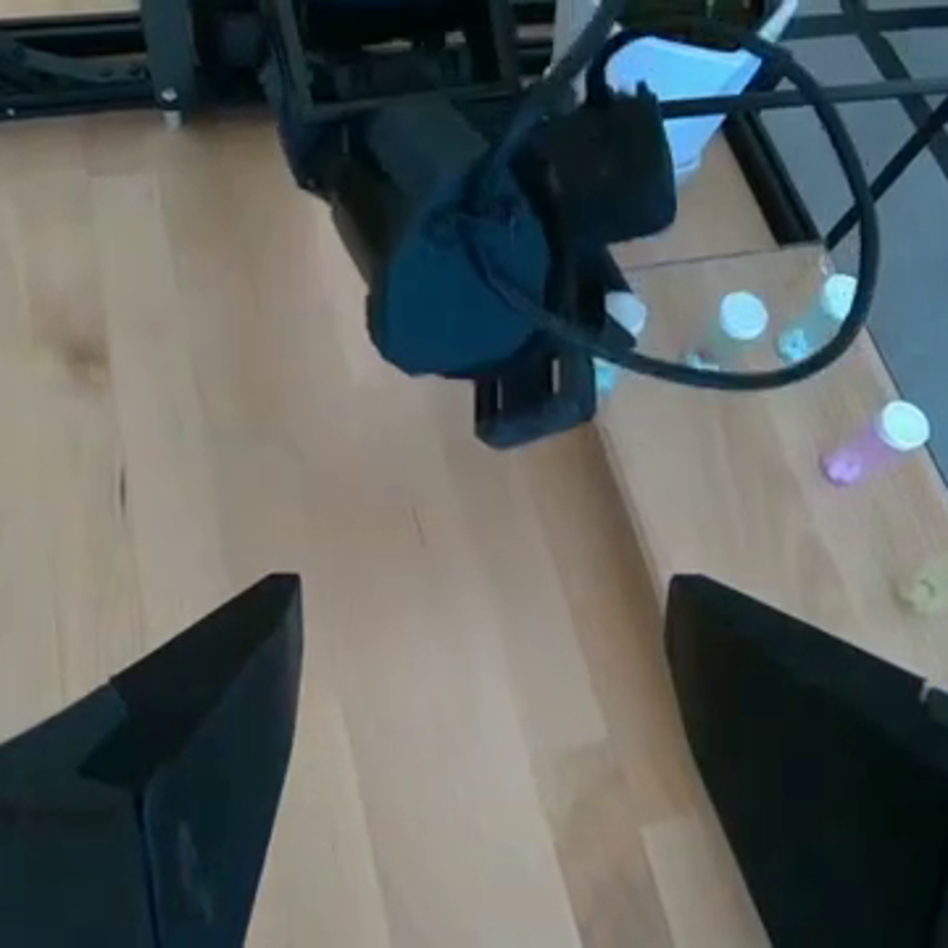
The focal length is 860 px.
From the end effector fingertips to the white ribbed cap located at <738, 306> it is 410 mm.
